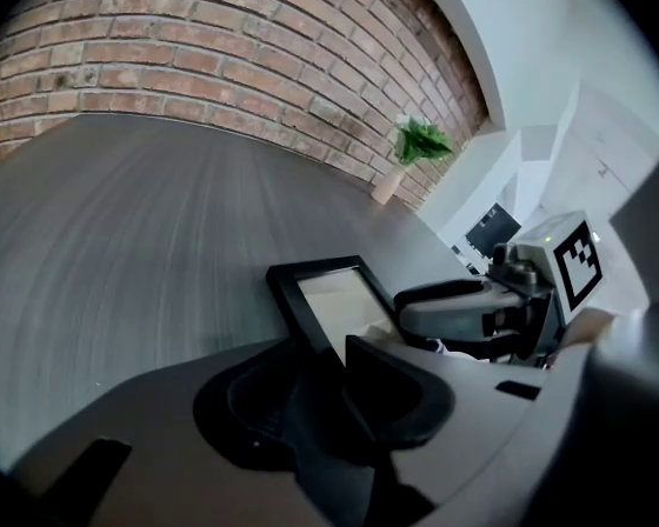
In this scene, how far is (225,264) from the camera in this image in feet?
0.411

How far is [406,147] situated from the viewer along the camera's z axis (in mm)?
414

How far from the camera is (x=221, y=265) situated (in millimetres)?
123

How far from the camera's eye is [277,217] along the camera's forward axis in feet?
0.666

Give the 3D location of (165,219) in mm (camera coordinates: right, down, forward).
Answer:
(-143, -37, 117)

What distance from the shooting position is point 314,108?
15.56 inches

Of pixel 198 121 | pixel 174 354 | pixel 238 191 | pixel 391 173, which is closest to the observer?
pixel 174 354

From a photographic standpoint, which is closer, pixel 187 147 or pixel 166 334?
pixel 166 334

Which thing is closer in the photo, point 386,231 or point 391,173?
point 386,231

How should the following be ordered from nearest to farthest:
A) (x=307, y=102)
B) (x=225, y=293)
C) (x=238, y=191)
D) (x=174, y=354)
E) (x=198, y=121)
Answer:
(x=174, y=354) < (x=225, y=293) < (x=238, y=191) < (x=198, y=121) < (x=307, y=102)

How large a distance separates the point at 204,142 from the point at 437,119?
0.842 metres

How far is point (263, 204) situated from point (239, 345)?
170mm

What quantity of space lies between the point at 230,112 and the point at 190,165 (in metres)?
0.280

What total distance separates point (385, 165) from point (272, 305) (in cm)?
73.2

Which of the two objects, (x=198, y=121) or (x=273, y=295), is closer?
(x=273, y=295)

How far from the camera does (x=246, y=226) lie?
165 mm

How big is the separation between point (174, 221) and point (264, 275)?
96 mm

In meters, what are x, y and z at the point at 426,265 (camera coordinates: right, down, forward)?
(0.212, 0.005, 0.363)

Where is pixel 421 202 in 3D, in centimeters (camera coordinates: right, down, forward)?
(55.5, -35.7, 96.2)

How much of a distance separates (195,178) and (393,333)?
28.3 cm

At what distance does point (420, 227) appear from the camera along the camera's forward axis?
61.0cm

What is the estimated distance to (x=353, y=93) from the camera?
0.392 m

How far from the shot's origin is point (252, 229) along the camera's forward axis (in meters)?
0.167
